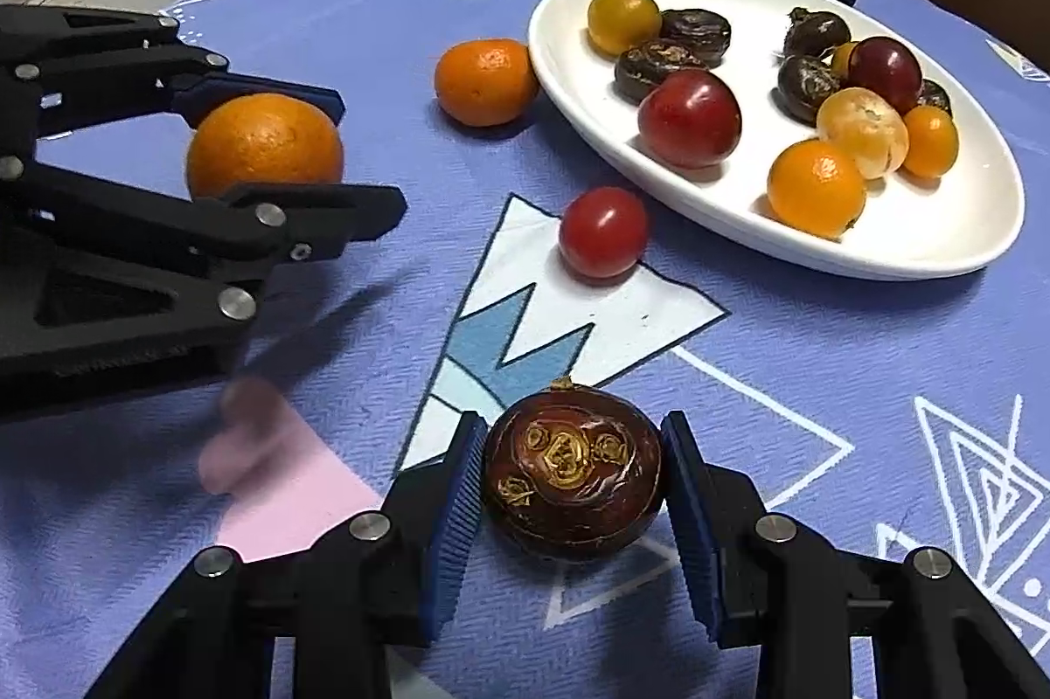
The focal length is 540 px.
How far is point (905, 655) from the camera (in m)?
0.051
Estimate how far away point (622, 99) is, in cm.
23.2
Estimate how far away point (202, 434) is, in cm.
12.9
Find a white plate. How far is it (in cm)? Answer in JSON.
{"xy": [957, 225], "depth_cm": 19.9}
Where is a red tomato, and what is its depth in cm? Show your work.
Location: (603, 237)
Endpoints: (603, 187), (603, 278)
Span in pixels = 278 - 187 = 91 px
True span ≈ 2.9 cm
Depth = focal length * true span / span in pixels = 540 * 2.9 / 91 = 17.2 cm
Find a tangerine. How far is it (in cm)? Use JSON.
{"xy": [258, 138], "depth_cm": 11.4}
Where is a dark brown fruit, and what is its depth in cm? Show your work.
Location: (573, 461)
Endpoints: (485, 448), (662, 500)
Span in pixels = sqrt((662 - 485)^2 + (500 - 448)^2) = 184 px
True span ≈ 3.9 cm
Depth = focal length * true span / span in pixels = 540 * 3.9 / 184 = 11.4 cm
